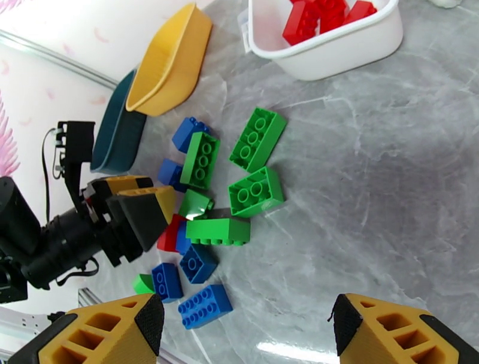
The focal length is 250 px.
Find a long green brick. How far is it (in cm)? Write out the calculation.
Location: (251, 152)
Opposite edges: (243, 168), (272, 112)
Apparent span = √((272 - 243)² + (168 - 112)²) = 63 px
Real span ≈ 6.3 cm
Depth = focal length × real span / apparent span = 250 × 6.3 / 63 = 25.0 cm
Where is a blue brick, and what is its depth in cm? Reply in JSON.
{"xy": [208, 305], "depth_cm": 22.8}
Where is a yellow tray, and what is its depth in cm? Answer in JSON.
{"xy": [165, 80], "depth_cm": 34.7}
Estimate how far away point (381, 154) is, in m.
0.182
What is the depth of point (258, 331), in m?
0.209
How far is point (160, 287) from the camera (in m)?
0.289
